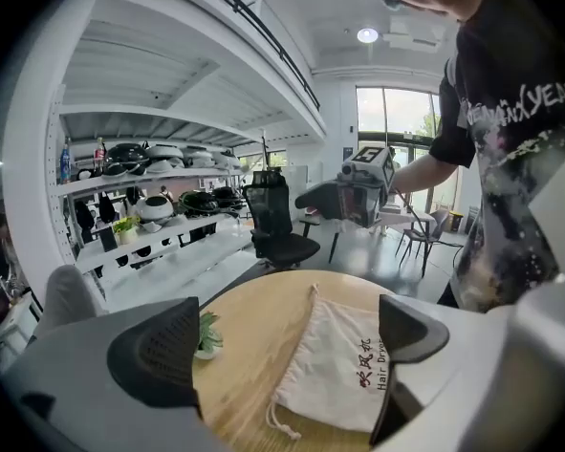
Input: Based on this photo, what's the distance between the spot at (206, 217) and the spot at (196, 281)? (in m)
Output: 0.99
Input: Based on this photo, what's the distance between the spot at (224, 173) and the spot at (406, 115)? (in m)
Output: 5.43
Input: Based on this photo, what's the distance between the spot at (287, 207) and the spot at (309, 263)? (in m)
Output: 0.79
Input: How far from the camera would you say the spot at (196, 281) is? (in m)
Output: 1.67
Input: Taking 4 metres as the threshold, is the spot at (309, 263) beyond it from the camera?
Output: No
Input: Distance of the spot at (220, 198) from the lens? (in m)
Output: 1.60
